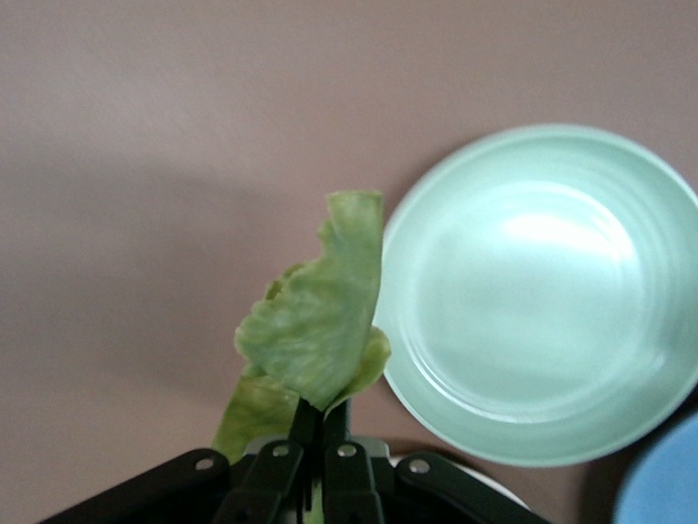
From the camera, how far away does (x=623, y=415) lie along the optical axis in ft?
0.857

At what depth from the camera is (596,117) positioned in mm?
252

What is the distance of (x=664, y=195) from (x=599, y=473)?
18.4 centimetres

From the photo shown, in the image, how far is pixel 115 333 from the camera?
291 mm

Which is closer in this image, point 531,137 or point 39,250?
point 531,137

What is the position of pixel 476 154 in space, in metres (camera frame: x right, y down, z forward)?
(0.069, -0.058, 0.237)

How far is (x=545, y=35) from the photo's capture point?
247mm

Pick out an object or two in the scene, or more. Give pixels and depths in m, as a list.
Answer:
- blue plate (663,487): 0.277 m
- mint plate (545,289): 0.264 m
- lettuce (316,331): 0.144 m

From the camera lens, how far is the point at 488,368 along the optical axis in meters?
0.273

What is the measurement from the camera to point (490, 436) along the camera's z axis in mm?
271

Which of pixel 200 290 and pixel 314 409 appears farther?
pixel 200 290

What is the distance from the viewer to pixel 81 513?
0.300 ft

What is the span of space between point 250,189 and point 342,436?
18.2cm

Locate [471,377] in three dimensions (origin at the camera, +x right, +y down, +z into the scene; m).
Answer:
(0.077, 0.073, 0.274)

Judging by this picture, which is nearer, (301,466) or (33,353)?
(301,466)

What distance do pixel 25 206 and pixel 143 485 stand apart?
258mm

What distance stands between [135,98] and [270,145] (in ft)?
0.288

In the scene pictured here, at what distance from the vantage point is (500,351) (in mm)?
271
